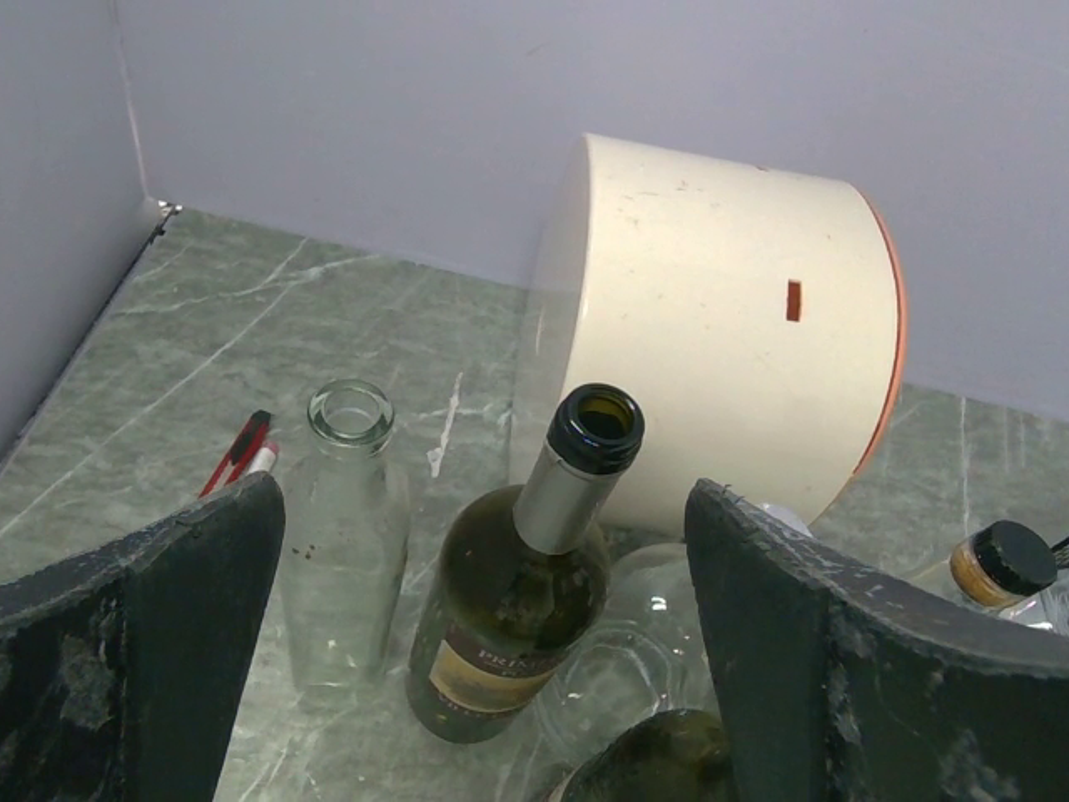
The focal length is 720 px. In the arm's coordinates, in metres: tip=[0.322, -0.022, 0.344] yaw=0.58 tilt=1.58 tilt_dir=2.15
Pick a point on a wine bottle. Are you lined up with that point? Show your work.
Wine bottle: pixel (515, 600)
Going straight down, the gripper lands: below the image
Offset right in the image ≈ 0.039 m
Offset up in the image ≈ 0.041 m
Image right, in the arm's axes = (cos(yaw), sin(yaw)) = (cos(0.58), sin(0.58)) = (0.836, 0.548)
Image up, in the arm's axes = (-sin(yaw), cos(yaw)) = (-0.548, 0.836)
Move = offset right × image right + offset up × image up = 0.039 × (0.836, 0.548) + 0.041 × (-0.548, 0.836) = (0.010, 0.056) m
Target = tip + move = (0.322, -0.022) + (0.010, 0.056) = (0.332, 0.034) m
Length of the move = √(0.010² + 0.056²) = 0.057 m
Lined up (within 0.02 m)? 0.057 ≥ 0.02, so no
